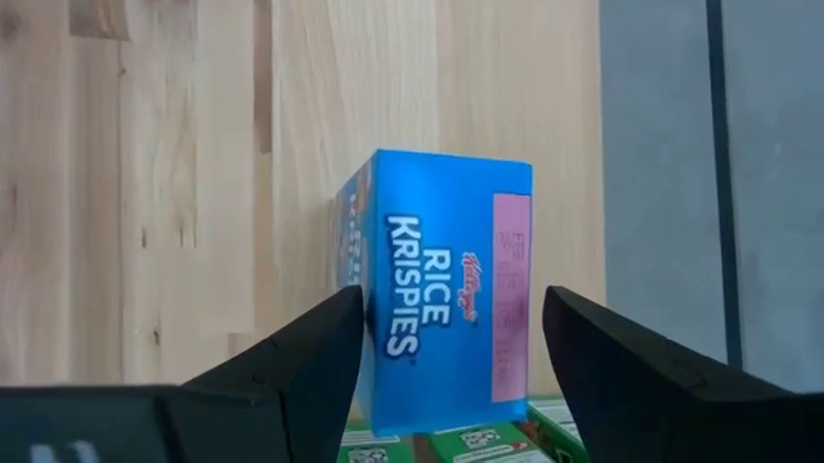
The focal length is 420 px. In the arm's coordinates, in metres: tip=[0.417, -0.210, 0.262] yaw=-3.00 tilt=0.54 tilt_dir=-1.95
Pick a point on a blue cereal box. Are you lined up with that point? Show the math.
Blue cereal box: pixel (433, 210)
Going straight down, the gripper lands at: (457, 305)
Error right in the picture ≈ -0.008 m
Error up in the picture ≈ 0.023 m
Picture right, in the arm's axes = (cos(yaw), sin(yaw)) = (cos(-3.00), sin(-3.00)) = (-0.990, -0.141)
Picture up, in the arm's axes = (-sin(yaw), cos(yaw)) = (0.141, -0.990)
Move = error right × picture right + error up × picture up = -0.008 × (-0.990, -0.141) + 0.023 × (0.141, -0.990) = (0.011, -0.022) m
Goal = tip + move = (0.417, -0.210) + (0.011, -0.022) = (0.428, -0.232) m
Length of the move = √(0.011² + (-0.022)²) = 0.025 m
Lined up (within 0.02 m)? 0.025 ≥ 0.02, so no
